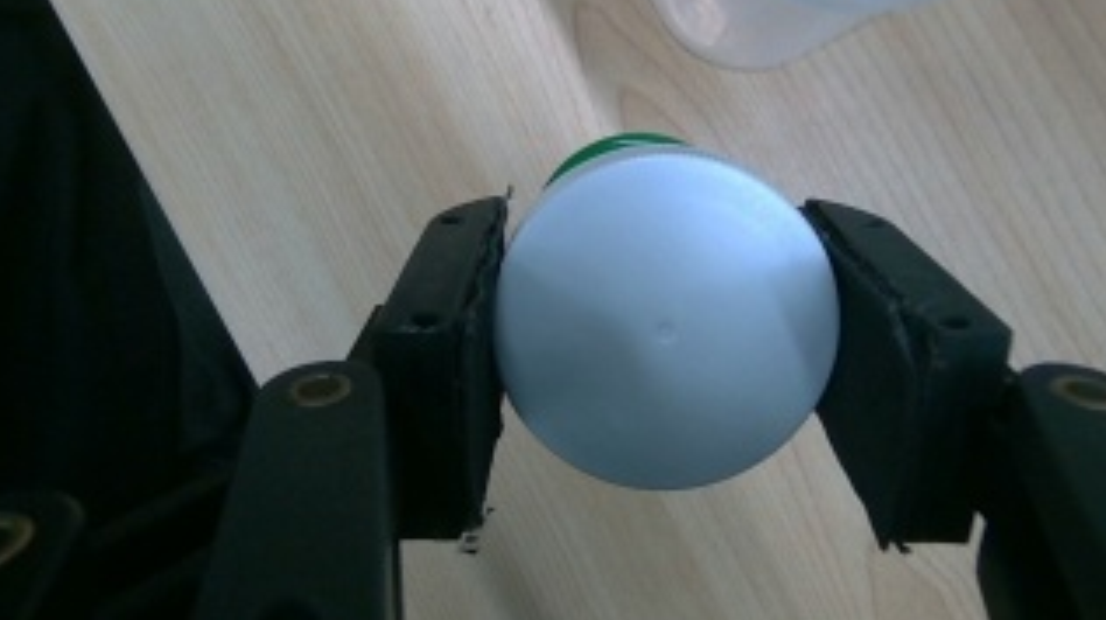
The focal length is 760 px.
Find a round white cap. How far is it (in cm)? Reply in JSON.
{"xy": [663, 320], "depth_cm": 8.5}
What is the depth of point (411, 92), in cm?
21.8
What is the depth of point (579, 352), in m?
0.086
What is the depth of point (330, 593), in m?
0.048
